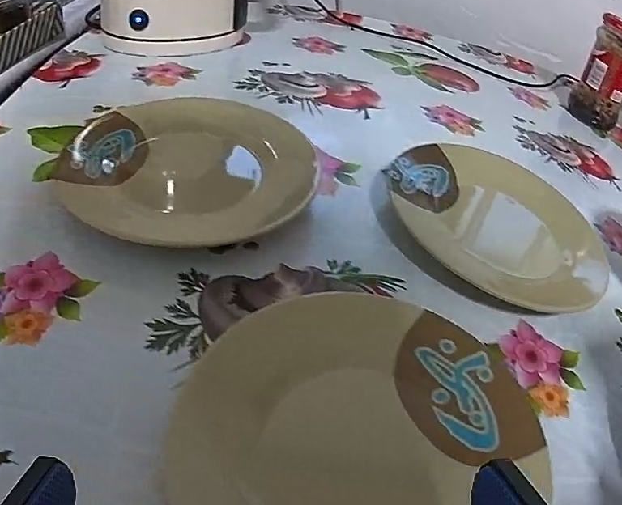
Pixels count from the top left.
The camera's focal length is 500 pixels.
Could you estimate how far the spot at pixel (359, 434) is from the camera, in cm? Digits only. 18.3
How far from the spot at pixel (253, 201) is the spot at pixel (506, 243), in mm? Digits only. 153
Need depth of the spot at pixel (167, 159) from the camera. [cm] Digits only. 28.7
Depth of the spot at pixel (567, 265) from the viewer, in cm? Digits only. 28.0
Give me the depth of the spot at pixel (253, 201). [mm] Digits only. 270
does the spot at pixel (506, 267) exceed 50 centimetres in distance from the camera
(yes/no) no
